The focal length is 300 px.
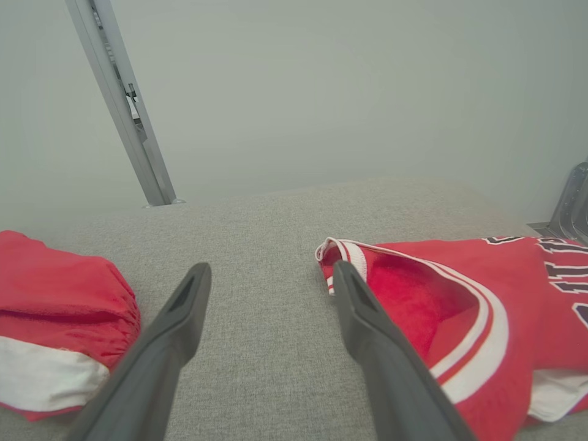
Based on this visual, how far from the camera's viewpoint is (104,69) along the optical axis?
0.583m

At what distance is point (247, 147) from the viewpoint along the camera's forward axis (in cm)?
68.4

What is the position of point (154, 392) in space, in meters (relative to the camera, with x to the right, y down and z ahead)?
(-0.029, 0.036, 0.059)

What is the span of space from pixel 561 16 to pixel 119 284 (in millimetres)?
828

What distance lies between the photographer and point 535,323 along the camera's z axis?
0.159 metres

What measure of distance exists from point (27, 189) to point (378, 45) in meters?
0.844

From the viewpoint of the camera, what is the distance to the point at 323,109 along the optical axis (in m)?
0.653

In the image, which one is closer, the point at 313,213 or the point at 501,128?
the point at 313,213

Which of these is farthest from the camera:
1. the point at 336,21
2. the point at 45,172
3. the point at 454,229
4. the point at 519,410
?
the point at 45,172

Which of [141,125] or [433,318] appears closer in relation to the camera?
[433,318]

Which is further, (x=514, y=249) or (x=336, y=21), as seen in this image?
(x=336, y=21)

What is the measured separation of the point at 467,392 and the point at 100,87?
743mm

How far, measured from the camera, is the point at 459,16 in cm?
58.0

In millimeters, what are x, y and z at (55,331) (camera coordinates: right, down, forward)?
(-151, 70, 173)

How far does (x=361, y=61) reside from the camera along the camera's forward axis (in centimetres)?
61.2

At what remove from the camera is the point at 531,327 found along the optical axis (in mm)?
155

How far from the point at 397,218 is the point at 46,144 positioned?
743mm

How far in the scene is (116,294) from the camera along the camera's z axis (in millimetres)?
210

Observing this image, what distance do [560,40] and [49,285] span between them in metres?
0.869

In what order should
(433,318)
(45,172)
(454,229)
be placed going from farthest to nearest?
(45,172)
(454,229)
(433,318)

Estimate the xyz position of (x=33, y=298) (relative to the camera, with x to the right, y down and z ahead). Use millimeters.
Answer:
(-171, 51, 179)

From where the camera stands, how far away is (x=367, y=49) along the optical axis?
602 mm

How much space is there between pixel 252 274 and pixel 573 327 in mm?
220
